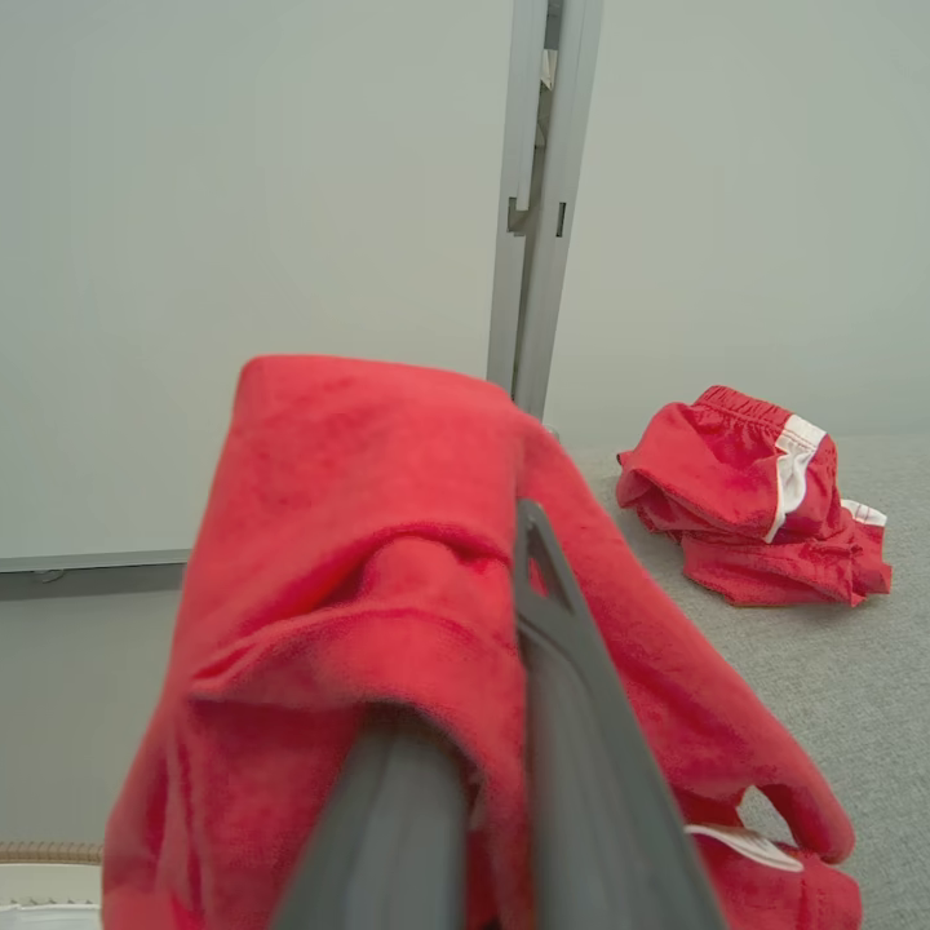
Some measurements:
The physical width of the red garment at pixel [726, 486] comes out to 5.6 inches.
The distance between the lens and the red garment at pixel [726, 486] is 13.5 inches.
